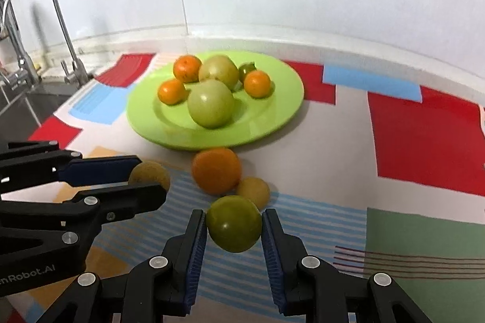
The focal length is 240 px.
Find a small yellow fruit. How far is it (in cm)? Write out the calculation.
Location: (250, 188)
Opposite edges: (240, 180), (268, 200)
Size in pixels = sqrt((268 - 240)^2 + (200 - 180)^2) = 34 px
Actual size ≈ 2.6 cm
Distance from the camera = focal length * actual size / size in pixels = 240 * 2.6 / 34 = 18.4 cm
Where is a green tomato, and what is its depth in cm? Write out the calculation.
Location: (233, 220)
Opposite edges: (220, 198), (248, 249)
Size in pixels = sqrt((248 - 220)^2 + (249 - 198)^2) = 58 px
Actual size ≈ 2.8 cm
Distance from the camera = focal length * actual size / size in pixels = 240 * 2.8 / 58 = 11.6 cm
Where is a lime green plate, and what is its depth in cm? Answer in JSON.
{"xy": [165, 125], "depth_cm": 25.8}
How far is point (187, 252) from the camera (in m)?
0.08
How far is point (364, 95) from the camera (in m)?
0.29
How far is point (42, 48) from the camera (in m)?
0.53
